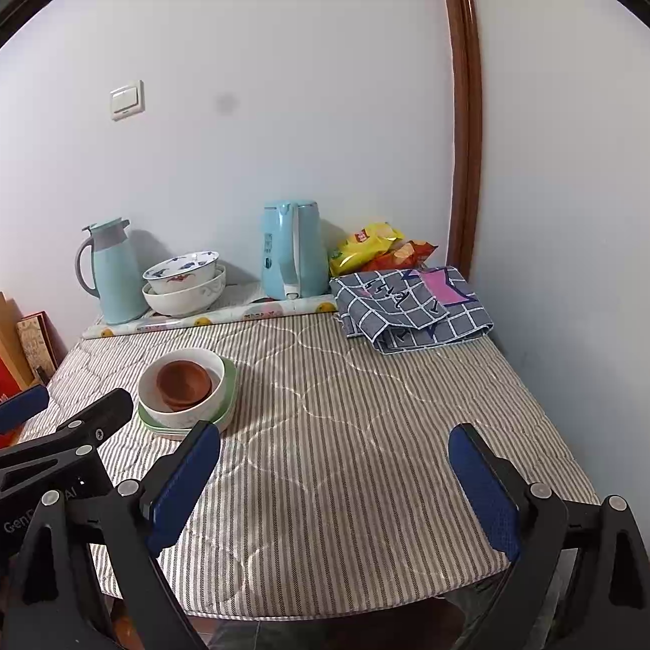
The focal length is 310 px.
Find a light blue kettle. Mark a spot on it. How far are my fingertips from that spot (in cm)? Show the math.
Where the fingertips would meet: pixel (337, 425), depth ≈ 12.9 cm
Light blue kettle: pixel (293, 251), depth ≈ 53.2 cm
Ahead = object depth − fingertip depth = 53.2 − 12.9 = 40.3 cm
Right of the fingertips ≈ -7.5 cm
Down from the fingertips ≈ -19.5 cm
Straight-line distance = √(ahead² + right² + down²) = √(40.3² + (-7.5)² + (-19.5)²) = 45.4 cm
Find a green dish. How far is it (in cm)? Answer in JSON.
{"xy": [224, 416], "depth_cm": 35.7}
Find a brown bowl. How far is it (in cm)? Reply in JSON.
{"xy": [182, 382], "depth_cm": 37.3}
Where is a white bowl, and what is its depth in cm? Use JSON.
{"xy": [185, 418], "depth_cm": 32.2}
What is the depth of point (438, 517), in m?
0.278
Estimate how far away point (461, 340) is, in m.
0.529
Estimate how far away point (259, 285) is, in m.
0.732
